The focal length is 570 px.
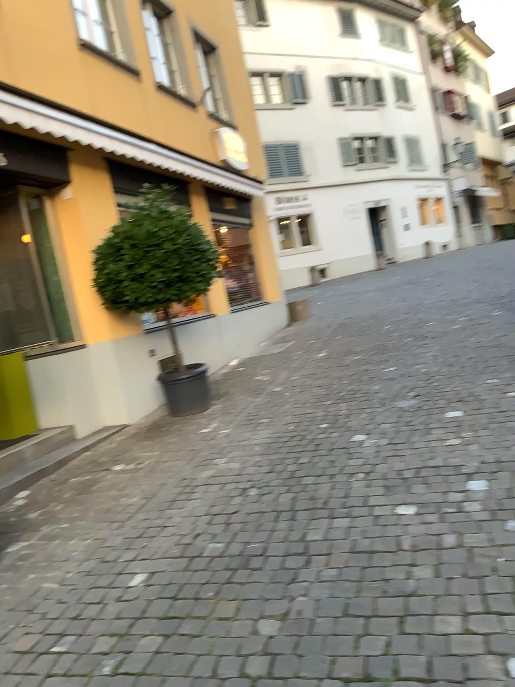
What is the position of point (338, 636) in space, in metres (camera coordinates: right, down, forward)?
(0.29, 1.08, 2.07)

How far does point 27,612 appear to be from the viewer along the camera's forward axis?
8.78 ft

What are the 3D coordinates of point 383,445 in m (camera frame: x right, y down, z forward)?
(0.86, 0.74, 3.85)

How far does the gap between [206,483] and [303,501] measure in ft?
2.81

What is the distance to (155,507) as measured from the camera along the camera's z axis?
11.8 ft

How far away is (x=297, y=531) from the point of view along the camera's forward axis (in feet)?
9.50

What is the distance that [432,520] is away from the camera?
2.72 m

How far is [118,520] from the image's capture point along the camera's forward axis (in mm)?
3500

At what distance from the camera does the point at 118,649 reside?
7.40ft

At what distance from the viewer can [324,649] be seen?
202 cm

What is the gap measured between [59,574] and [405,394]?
3.10 meters

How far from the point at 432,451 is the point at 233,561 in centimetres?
151

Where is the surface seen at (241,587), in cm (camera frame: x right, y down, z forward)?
(-6, 109, 249)

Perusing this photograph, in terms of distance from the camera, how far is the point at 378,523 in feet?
9.20

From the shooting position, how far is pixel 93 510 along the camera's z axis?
3744 millimetres
